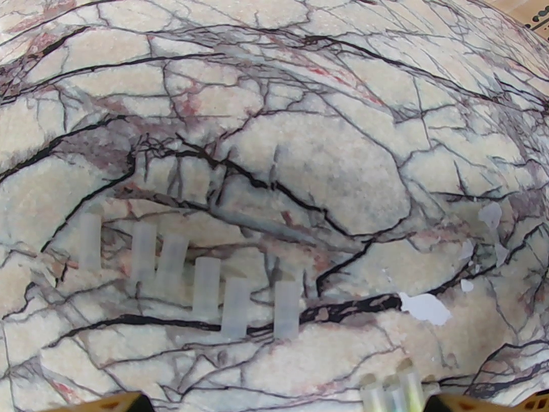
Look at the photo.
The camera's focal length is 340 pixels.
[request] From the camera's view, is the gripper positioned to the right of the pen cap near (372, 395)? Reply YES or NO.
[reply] NO
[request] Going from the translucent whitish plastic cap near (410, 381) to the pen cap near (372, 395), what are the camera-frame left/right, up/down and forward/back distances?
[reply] 1.2 inches to the left; 0.2 inches down; 0.2 inches back
